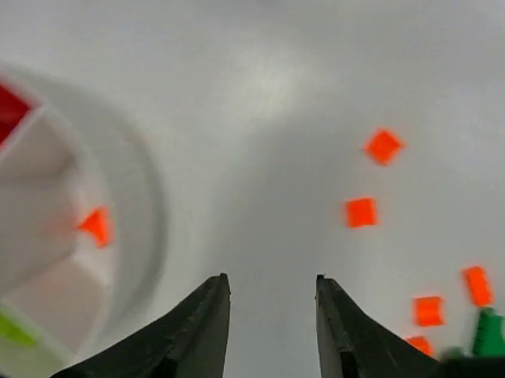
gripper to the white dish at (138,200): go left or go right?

left

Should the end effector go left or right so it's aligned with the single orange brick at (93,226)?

left

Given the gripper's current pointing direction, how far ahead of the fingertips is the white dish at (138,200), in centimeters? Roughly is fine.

about 8 centimeters

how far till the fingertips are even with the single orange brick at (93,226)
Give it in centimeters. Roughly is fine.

about 8 centimeters

